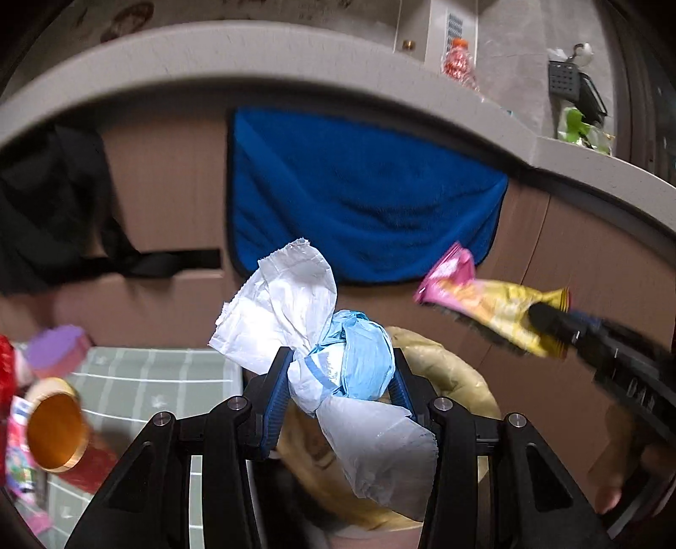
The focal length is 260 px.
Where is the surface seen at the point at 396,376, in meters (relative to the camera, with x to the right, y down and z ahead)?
(0.023, 0.037, 0.099)

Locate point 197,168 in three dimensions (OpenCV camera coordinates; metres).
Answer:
(-0.123, -0.101, 0.185)

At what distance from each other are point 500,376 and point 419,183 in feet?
1.174

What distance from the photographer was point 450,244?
308mm

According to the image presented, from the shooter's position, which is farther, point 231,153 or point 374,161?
point 374,161

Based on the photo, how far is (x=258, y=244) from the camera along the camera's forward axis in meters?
0.230

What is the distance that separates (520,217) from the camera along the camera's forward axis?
33.1 cm

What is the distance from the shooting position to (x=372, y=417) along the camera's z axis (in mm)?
76

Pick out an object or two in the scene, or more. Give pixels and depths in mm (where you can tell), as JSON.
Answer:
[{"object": "green checked cloth", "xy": [148, 379], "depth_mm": 209}, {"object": "orange-ended tube", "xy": [57, 435]}]

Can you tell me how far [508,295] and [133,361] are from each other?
14.30 inches

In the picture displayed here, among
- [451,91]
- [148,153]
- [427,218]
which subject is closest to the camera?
[148,153]

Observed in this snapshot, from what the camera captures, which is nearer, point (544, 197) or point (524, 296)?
point (524, 296)

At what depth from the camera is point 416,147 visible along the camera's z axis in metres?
0.234

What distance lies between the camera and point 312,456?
191mm

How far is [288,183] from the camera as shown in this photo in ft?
0.691

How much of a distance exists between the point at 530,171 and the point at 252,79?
1.295 ft

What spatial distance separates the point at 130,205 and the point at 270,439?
23.5 cm

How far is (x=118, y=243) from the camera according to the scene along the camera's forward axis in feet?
0.576
